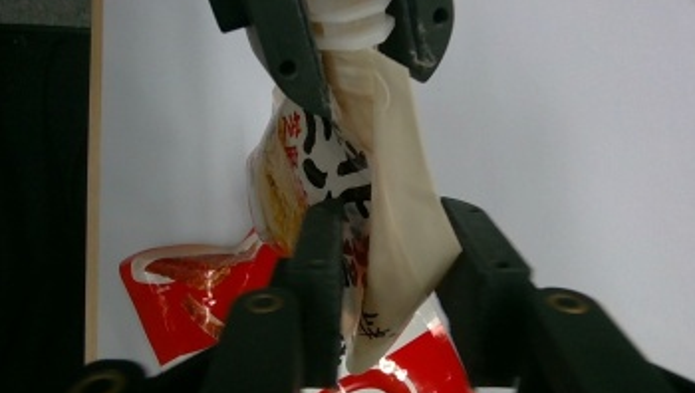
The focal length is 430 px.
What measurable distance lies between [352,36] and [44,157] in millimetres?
338

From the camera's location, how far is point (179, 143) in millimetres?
262

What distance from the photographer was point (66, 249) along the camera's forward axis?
0.314m

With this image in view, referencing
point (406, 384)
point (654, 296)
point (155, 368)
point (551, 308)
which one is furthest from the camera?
point (654, 296)

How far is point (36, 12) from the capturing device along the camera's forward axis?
882mm

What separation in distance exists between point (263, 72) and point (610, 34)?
0.955 ft

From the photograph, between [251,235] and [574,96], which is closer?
[251,235]

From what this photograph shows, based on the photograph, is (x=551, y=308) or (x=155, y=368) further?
(x=155, y=368)

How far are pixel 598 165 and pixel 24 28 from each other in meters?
0.524

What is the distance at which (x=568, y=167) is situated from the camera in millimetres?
321

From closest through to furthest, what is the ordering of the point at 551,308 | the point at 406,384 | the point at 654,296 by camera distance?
the point at 551,308 → the point at 406,384 → the point at 654,296

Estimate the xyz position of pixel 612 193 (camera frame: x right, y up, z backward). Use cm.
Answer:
(20.2, 0.2, -32.4)

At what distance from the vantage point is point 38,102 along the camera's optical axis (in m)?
0.342

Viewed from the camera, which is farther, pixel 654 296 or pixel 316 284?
pixel 654 296

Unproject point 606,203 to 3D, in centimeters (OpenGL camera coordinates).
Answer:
(19.6, -0.5, -32.1)

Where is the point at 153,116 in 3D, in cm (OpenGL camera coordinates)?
(-11.7, 4.8, -26.2)

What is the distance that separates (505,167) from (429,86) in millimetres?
80

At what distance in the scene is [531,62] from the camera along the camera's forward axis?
1.096 feet

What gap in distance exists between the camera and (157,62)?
270 mm

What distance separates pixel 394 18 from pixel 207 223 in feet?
0.666

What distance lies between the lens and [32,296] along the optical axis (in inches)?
11.77

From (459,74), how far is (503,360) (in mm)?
279

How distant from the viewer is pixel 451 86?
1.028 ft
